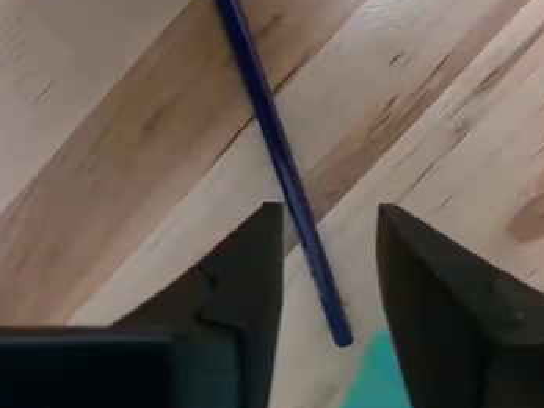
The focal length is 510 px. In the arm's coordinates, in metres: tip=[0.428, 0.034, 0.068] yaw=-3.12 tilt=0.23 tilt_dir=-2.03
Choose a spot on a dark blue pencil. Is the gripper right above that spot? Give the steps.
Dark blue pencil: at (257, 105)
Going straight down, the gripper lands at: (298, 163)
Gap right in the picture ~ -0.015 m
Gap up in the picture ~ 0.021 m
Picture right, in the arm's axes = (cos(yaw), sin(yaw)) = (cos(-3.12), sin(-3.12)) = (-1.000, -0.022)
Picture up, in the arm's axes = (-sin(yaw), cos(yaw)) = (0.022, -1.000)
Move = gap right * picture right + gap up * picture up = -0.015 * (-1.000, -0.022) + 0.021 * (0.022, -1.000) = (0.015, -0.021) m
Goal = tip + move = (0.428, 0.034) + (0.015, -0.021) = (0.443, 0.013) m
Length of the move = sqrt(0.015**2 + (-0.021)**2) = 0.026 m
Lined up (within 0.02 m)? 0.026 >= 0.02, so no
